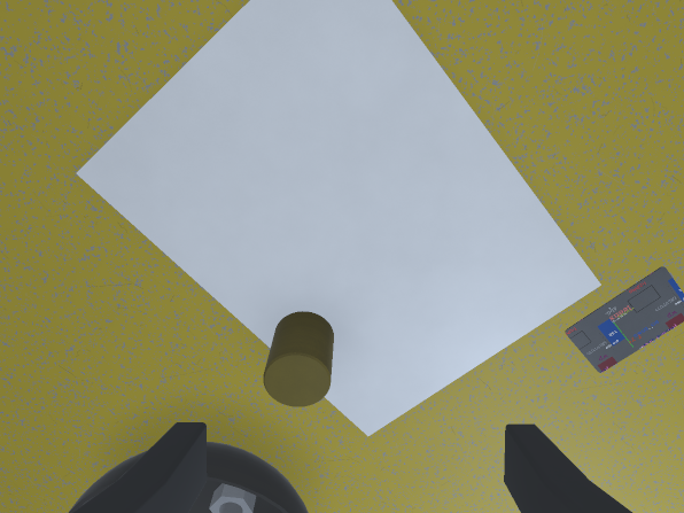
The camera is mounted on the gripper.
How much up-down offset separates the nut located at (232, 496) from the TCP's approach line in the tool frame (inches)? 6.8 in down
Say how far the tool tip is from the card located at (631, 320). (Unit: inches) 12.6 in
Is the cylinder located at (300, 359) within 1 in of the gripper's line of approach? No
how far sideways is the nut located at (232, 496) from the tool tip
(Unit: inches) 4.2 in left
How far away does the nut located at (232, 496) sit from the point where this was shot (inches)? 16.7 in
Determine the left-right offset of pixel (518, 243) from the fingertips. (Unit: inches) 4.5 in right
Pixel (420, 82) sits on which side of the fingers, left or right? Right
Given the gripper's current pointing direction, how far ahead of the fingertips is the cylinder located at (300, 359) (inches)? 7.4 in
